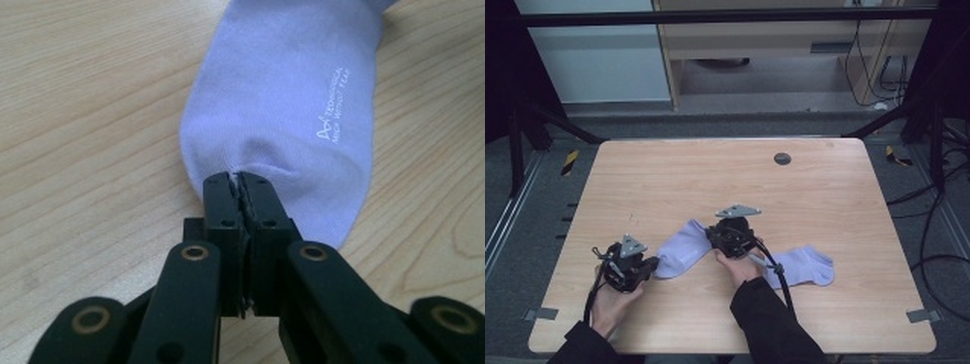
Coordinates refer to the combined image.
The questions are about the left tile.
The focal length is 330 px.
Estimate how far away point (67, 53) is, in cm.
16.8
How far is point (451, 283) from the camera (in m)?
0.120
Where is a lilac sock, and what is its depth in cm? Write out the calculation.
Location: (291, 98)
Edges: (188, 99), (371, 125)
Apparent span = √((371 − 188)² + (125 − 99)²) = 185 px
True span ≈ 7.9 cm
Distance from the camera = focal length × true span / apparent span = 330 × 7.9 / 185 = 14.1 cm
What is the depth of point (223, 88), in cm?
13.7
